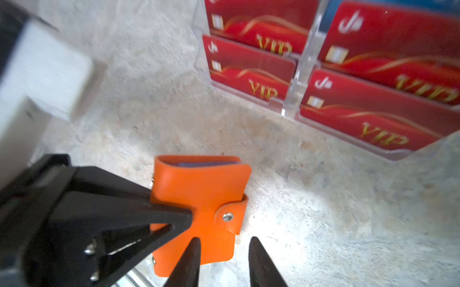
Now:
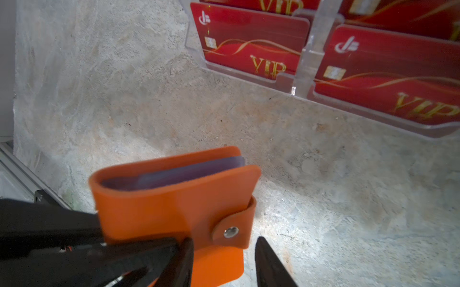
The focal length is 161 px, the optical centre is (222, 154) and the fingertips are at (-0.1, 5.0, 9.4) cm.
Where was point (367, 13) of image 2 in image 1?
[338, 62]
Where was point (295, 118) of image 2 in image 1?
[284, 135]
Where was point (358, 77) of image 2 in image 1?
[333, 108]
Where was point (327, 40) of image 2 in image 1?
[309, 77]
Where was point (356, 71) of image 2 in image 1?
[332, 102]
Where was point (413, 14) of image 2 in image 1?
[369, 67]
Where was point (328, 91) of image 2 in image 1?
[310, 115]
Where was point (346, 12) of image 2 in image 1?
[323, 59]
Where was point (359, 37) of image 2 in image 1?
[332, 78]
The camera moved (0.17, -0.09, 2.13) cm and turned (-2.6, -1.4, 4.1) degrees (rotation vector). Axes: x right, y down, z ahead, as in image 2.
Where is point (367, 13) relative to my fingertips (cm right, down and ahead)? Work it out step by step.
In image 1: (338, 62)
Lens distortion: small, but non-square pixels can throw off triangulation
Depth ≈ 8.4 cm
Right of the camera ≈ 7.6 cm
Down from the camera ≈ -6.9 cm
From the fingertips = (right, down, depth) − fingertips = (7.6, -6.9, 8.4) − (-0.1, 5.0, 9.4) = (7.7, -11.9, -1.0) cm
Is that point where the fingertips would close? no
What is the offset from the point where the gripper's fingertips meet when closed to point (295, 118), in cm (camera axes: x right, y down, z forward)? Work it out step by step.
In image 1: (284, 135)
Lens distortion: small
Corrected for the turn = (284, 135) rotated by (2.6, 1.4, -4.1) degrees = (287, 123)
Disparity in x = 287 − 295 = -8 px, too small to triangulate
Depth ≈ 14.3 cm
Right of the camera ≈ 6.5 cm
Down from the camera ≈ -3.0 cm
From the fingertips = (right, down, depth) − fingertips = (6.5, -3.0, 14.3) − (-0.1, 5.0, 9.4) = (6.6, -8.0, 4.9) cm
Is that point where the fingertips would close? no
